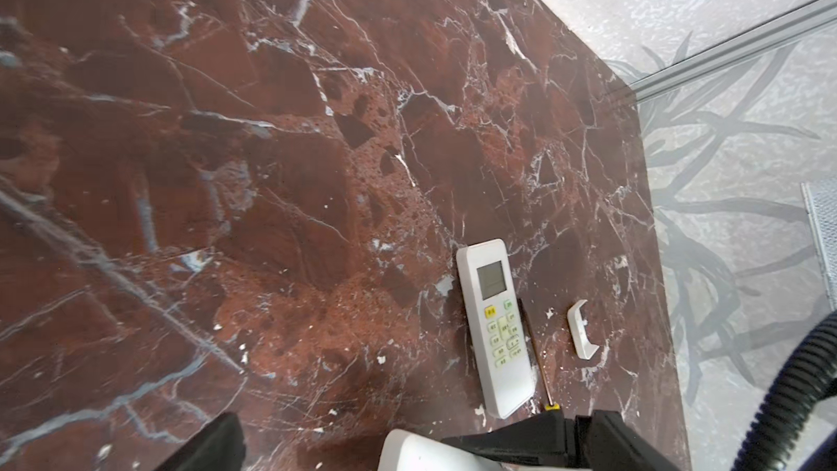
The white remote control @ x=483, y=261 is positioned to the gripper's right.
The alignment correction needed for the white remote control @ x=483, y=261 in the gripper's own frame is 5.9 cm to the right and 6.3 cm down.
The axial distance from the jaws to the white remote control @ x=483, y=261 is 19.0 cm.
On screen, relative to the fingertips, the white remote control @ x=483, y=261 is higher.
